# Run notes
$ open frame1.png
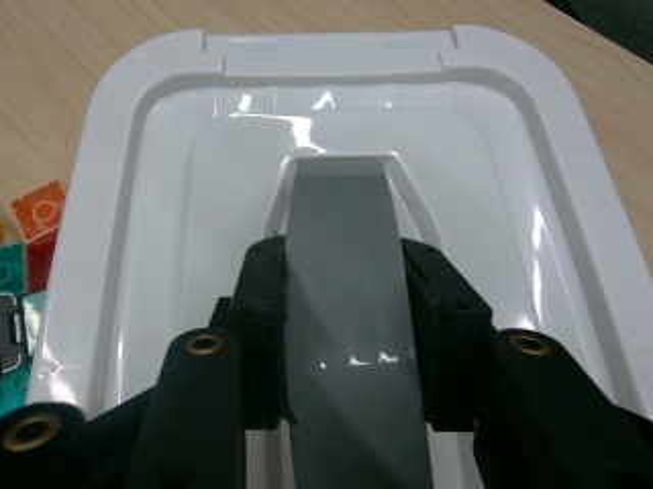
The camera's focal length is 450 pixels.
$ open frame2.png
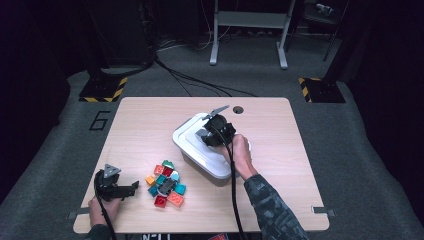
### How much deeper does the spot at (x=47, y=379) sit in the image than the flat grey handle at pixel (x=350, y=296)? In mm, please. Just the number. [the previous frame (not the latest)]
21

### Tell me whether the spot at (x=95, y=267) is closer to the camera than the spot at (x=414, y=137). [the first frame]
yes

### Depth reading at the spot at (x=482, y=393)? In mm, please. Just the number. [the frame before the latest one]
75

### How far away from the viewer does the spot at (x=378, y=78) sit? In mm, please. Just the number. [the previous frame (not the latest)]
175

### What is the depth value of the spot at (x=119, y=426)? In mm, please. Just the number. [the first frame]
63

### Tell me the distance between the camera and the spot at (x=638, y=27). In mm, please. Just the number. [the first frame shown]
1289

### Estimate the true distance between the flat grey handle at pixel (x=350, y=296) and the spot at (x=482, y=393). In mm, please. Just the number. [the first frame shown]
29

